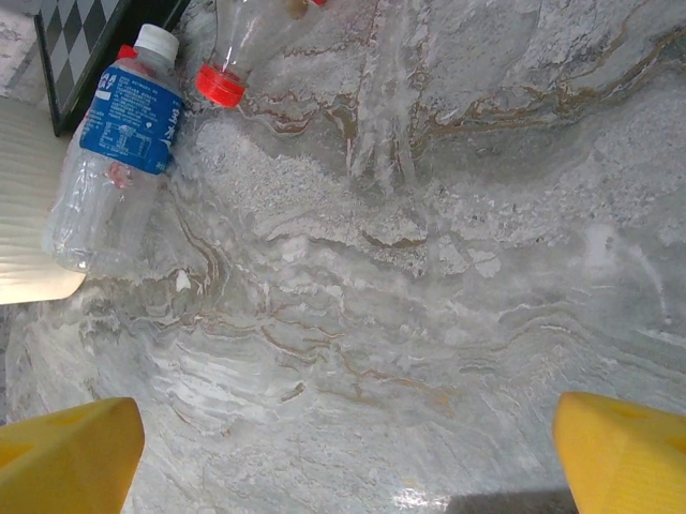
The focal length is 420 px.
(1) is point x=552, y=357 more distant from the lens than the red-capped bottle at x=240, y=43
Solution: no
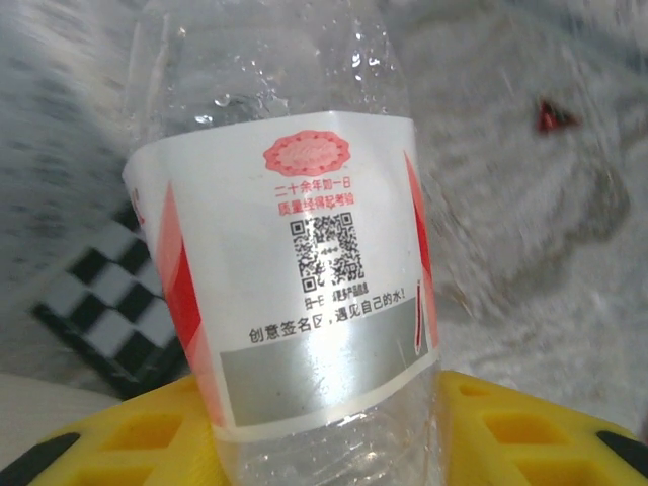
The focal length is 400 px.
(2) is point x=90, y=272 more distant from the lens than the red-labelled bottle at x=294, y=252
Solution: yes
